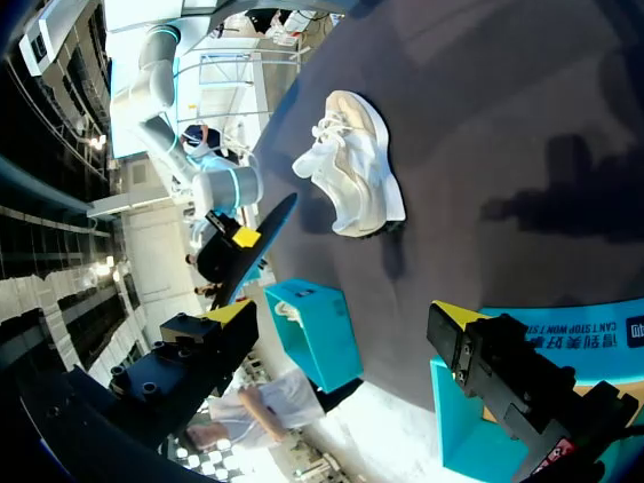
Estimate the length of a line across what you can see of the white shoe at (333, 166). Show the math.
Physical span ≈ 16.0 cm
Endpoints: (296, 174), (387, 155)
Span in pixels = √((387 - 296)² + (174 - 155)²) = 93 px
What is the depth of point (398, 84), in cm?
36.9
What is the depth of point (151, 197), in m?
5.167
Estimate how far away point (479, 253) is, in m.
0.310
